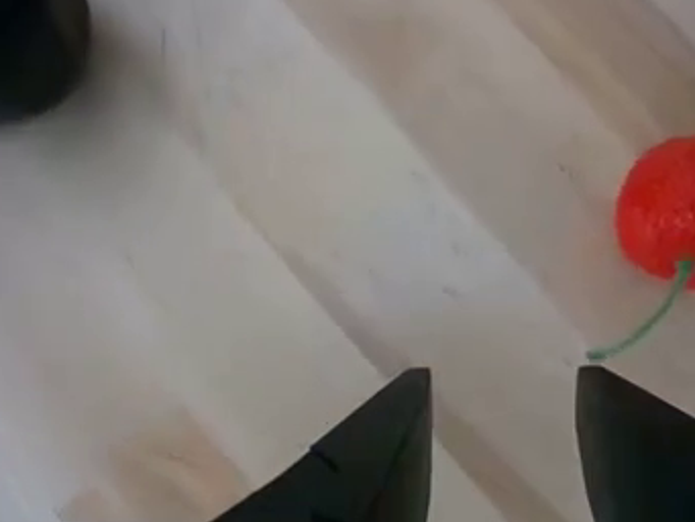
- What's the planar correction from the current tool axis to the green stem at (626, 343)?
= 3.7 cm to the right, then 2.1 cm down
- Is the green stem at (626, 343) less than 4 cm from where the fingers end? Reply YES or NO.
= NO
